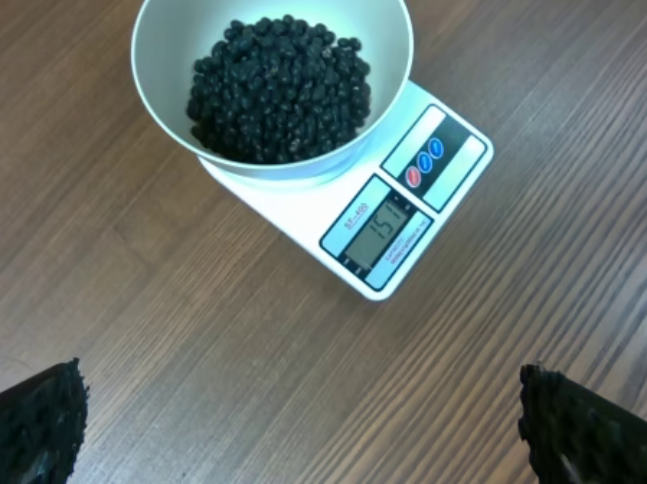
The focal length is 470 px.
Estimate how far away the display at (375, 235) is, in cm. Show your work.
Actual span ≈ 4.9 cm
Endpoints: (356, 261), (397, 207)
Span in pixels = √((397 − 356)² + (261 − 207)²) = 68 px
Depth = focal length × actual span ÷ span in pixels = 470 × 4.9 ÷ 68 = 33.9 cm
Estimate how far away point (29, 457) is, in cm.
8.0
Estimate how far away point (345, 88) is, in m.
0.33
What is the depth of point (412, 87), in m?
0.36
